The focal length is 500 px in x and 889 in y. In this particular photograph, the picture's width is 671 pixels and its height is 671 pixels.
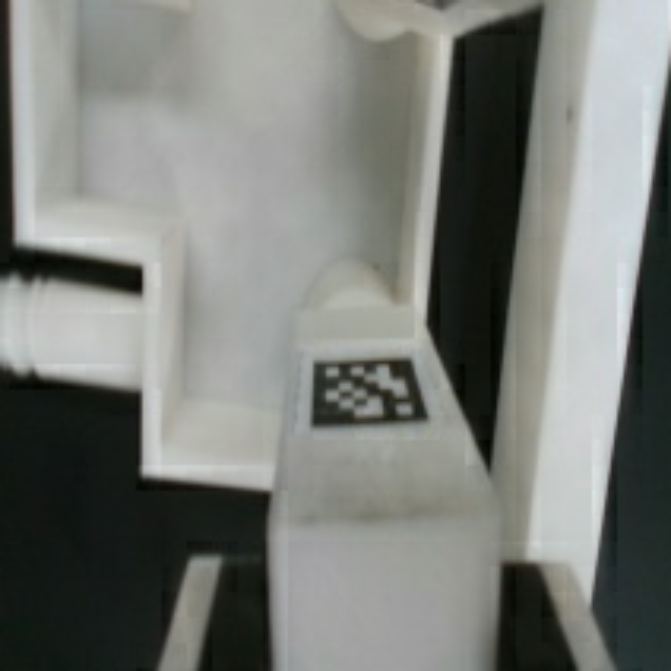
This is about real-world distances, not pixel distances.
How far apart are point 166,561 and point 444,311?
0.337ft

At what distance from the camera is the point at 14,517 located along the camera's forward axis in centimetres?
16.4

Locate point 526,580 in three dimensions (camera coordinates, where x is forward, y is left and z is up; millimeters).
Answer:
(79, -30, -22)

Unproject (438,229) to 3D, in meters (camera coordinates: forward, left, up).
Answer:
(0.154, -0.032, 0.019)

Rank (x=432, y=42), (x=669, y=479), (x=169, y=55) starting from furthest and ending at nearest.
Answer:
(x=669, y=479) → (x=169, y=55) → (x=432, y=42)

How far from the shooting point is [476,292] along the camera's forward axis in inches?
6.19

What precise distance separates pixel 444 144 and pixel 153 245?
8.5 cm

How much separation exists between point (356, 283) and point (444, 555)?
0.081 m

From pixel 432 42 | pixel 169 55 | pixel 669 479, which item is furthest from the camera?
pixel 669 479

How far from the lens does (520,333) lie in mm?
148

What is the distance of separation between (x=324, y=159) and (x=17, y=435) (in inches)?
4.29

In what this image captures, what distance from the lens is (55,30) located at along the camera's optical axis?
0.436 ft

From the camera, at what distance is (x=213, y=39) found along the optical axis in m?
0.144

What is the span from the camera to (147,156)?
0.486 ft

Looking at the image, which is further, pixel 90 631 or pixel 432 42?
pixel 90 631

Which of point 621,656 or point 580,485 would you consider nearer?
point 580,485

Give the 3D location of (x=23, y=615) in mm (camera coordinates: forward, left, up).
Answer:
(169, 104, -53)

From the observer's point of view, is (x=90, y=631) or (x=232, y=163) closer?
(x=232, y=163)

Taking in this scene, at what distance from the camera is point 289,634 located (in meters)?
0.068

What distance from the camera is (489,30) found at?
146mm

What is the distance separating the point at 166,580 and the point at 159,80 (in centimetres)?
9.1

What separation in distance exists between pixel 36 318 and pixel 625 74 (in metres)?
0.156

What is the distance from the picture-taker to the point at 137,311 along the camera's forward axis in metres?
0.141
